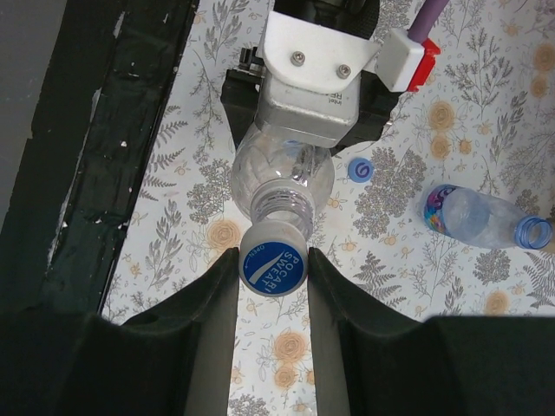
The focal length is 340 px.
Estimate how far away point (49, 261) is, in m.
0.382
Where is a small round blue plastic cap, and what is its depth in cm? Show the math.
Location: (361, 168)
Edges: (348, 170), (373, 170)
Apparent span = 373 - 348 = 25 px
Physical span ≈ 3.3 cm
Depth = focal length * physical span / apparent span = 340 * 3.3 / 25 = 44.9 cm
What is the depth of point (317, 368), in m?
0.116
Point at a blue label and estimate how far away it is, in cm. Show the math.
Location: (272, 266)
Edges: (243, 268), (303, 268)
Apparent span = 303 - 243 = 60 px
Physical span ≈ 2.5 cm
Depth = focal length * physical span / apparent span = 340 * 2.5 / 60 = 14.2 cm
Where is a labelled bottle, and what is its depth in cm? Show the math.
Location: (480, 220)
Edges: (479, 246), (493, 196)
Apparent span = sqrt((493 - 479)^2 + (246 - 196)^2) = 52 px
Physical span ≈ 5.6 cm
Depth = focal length * physical span / apparent span = 340 * 5.6 / 52 = 36.6 cm
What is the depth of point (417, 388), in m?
0.043
